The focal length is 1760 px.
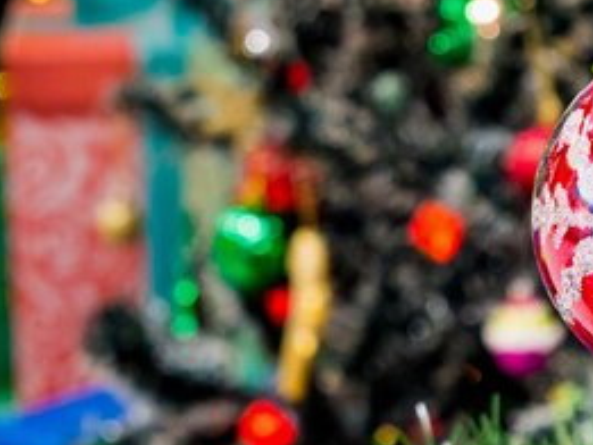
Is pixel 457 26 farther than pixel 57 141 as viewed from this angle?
No

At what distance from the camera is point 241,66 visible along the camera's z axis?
1.52 meters

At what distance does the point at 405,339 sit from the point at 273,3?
1.00 feet

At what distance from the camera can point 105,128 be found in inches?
81.3

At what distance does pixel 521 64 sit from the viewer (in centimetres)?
136

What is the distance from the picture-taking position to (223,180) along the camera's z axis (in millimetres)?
1943

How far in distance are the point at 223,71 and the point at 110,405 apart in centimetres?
40

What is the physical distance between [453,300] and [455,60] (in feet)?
0.63

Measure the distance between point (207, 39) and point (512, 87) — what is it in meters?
0.59

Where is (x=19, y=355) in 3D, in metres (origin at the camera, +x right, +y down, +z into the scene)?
(-0.33, 0.16, 2.13)

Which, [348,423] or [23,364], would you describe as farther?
[23,364]

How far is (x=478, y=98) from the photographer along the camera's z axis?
1.39 m

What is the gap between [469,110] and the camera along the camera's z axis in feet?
4.58

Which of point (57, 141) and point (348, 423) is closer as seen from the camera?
point (348, 423)

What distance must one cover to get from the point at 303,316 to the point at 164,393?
0.18 metres

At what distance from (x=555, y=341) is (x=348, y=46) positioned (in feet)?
1.07

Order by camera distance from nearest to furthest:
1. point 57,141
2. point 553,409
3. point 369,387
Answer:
1. point 553,409
2. point 369,387
3. point 57,141

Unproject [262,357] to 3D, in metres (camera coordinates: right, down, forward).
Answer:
(-0.03, 0.12, 1.60)

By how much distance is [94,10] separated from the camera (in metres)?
2.17

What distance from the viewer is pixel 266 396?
1512mm

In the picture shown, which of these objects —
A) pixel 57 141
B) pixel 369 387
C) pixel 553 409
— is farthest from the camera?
pixel 57 141

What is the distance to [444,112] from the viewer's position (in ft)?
4.80

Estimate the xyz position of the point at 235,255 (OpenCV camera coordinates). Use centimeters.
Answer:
(-5, 3, 150)
